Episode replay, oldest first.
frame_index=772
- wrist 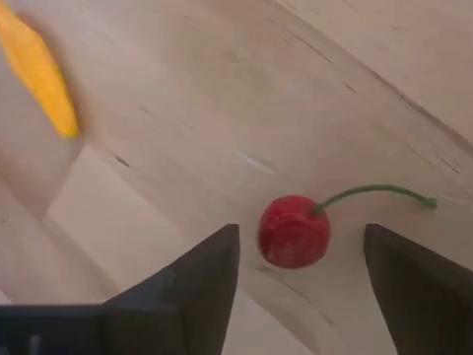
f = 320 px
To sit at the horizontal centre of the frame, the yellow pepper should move right.
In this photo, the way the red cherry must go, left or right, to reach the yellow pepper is left.
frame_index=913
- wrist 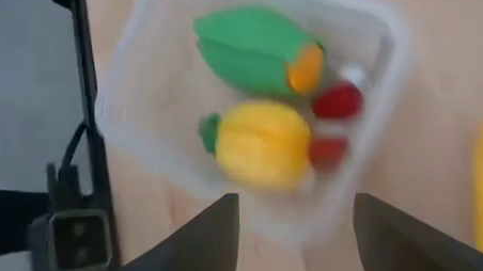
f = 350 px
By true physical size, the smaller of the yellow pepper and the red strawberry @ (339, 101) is the red strawberry.
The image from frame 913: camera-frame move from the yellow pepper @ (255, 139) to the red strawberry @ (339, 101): 46mm to the right, 21mm up and 18mm forward
